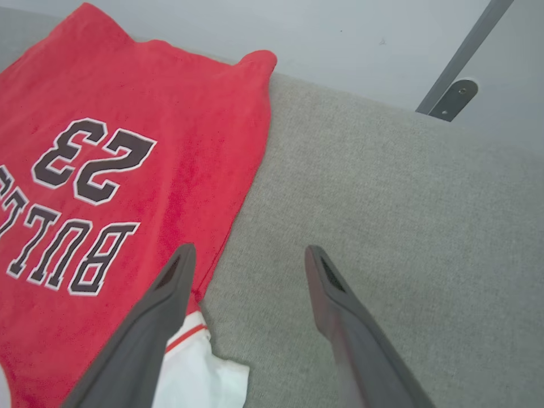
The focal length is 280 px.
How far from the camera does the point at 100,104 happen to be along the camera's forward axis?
0.288m

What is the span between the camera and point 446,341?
230 mm

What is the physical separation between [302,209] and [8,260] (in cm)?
26.0

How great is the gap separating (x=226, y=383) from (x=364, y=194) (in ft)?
0.647

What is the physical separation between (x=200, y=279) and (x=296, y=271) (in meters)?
0.078

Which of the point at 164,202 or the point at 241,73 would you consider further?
the point at 241,73

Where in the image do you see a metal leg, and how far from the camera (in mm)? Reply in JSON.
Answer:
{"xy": [457, 79], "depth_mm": 491}

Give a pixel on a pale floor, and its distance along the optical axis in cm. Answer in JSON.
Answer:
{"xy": [338, 34], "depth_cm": 45.8}

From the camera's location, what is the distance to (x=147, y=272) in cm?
21.6

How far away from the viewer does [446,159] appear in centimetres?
30.9

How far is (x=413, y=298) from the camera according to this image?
24.0 cm

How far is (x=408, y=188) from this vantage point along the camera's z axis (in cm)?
28.5

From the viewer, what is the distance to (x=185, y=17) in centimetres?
49.6

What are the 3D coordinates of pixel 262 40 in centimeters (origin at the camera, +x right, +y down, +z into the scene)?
(-1.8, -29.4, 50.0)

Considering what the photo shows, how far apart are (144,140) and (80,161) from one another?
64mm

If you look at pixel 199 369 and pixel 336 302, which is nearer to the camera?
pixel 336 302

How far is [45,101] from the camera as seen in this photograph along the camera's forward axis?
0.938 ft

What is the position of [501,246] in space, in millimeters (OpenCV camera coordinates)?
(209, 39, 271)

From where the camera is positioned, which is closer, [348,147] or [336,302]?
[336,302]
